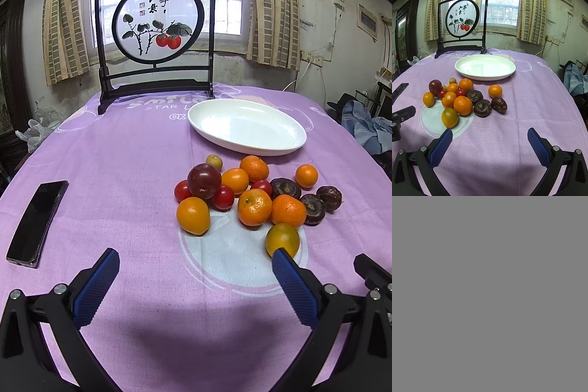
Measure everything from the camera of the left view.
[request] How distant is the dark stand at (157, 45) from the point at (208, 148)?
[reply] around 39.2 centimetres
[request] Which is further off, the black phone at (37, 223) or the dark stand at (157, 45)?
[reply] the dark stand
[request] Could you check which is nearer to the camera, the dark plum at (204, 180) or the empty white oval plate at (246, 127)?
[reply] the dark plum
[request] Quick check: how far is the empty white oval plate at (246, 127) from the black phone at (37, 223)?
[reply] around 44.2 centimetres
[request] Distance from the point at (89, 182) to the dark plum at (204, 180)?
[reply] around 19.4 centimetres
